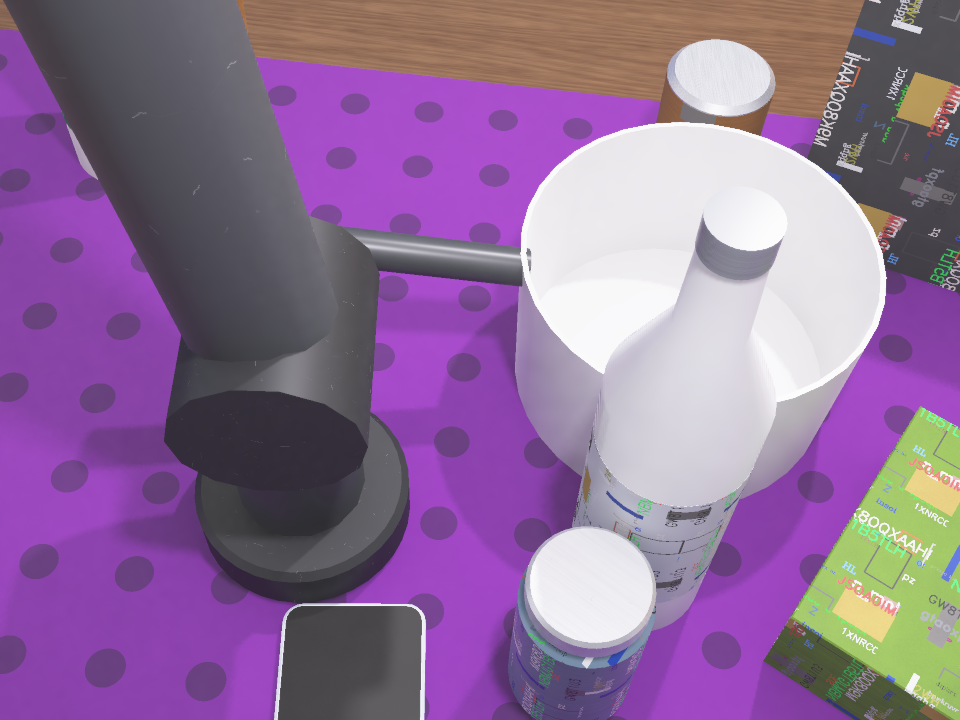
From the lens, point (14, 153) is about 84.3 cm away.
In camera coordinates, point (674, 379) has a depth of 48.7 cm.
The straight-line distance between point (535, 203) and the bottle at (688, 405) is 22.3 cm.
